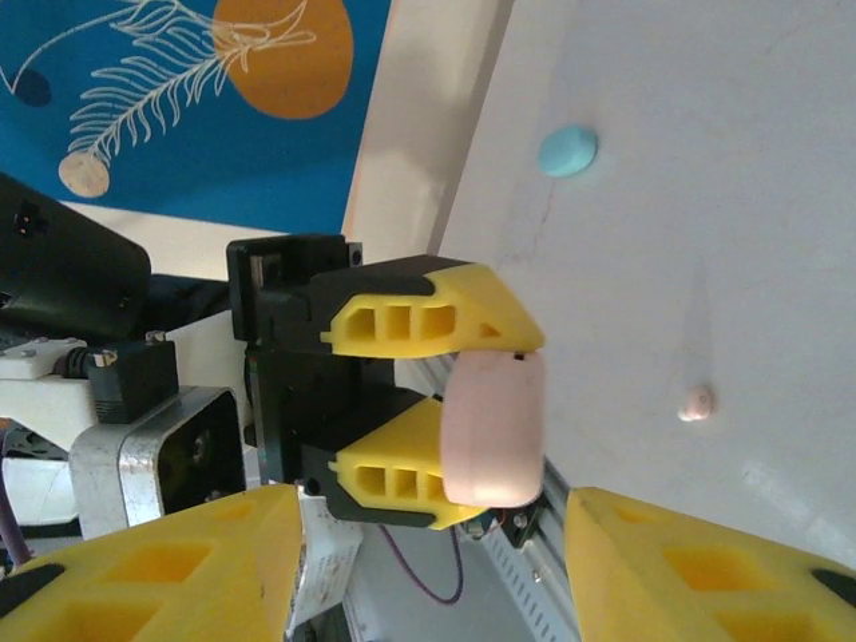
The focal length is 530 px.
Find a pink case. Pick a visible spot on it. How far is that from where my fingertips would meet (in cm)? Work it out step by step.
Where the fingertips would meet: at (432, 509), depth ≈ 9.4 cm
Pink case: at (491, 428), depth ≈ 13.5 cm
Forward = object depth - fingertip depth = 13.5 - 9.4 = 4.1 cm
Right of the fingertips ≈ 1.6 cm
Down from the fingertips ≈ -0.6 cm
Distance = sqrt(forward^2 + right^2 + down^2) = sqrt(4.1^2 + 1.6^2 + (-0.6)^2) = 4.4 cm
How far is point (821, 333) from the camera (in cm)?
29.6
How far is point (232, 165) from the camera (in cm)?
64.0
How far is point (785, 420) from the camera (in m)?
0.310
